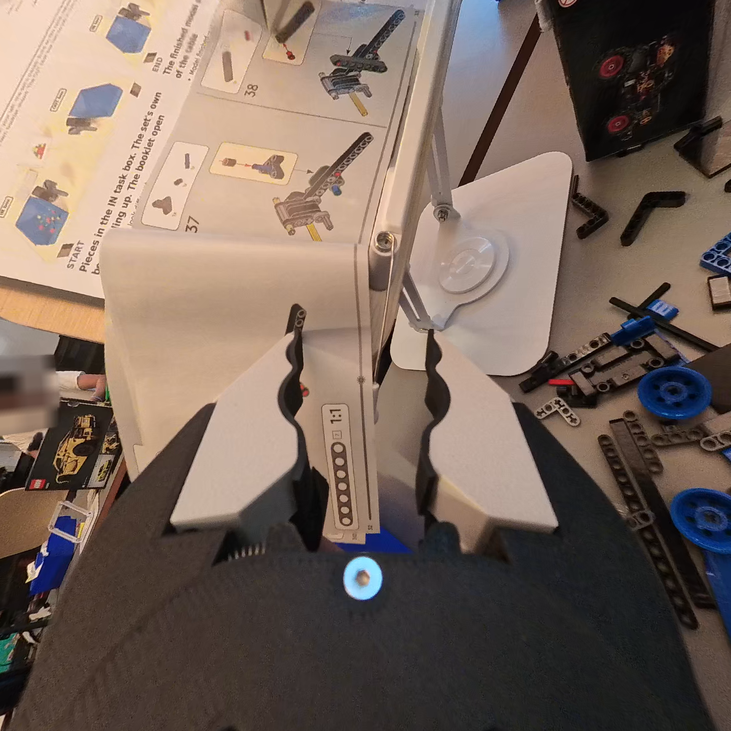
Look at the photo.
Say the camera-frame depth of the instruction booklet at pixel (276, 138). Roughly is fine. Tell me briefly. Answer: 17 centimeters.
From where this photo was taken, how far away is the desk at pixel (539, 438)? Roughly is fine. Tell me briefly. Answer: It's roughly 8 centimeters from the lens.
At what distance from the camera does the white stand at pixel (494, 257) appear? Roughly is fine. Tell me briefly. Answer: The depth is 30 centimeters.
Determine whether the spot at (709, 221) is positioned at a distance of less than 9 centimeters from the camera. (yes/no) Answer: no
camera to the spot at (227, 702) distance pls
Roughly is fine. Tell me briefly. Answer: Maybe 4 centimeters.
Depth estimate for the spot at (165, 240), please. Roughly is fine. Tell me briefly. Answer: 14 centimeters, roughly.
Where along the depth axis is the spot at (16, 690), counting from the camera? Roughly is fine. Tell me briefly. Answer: 49 centimeters, roughly.
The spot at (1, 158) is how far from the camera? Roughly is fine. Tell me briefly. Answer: 18 centimeters or so.
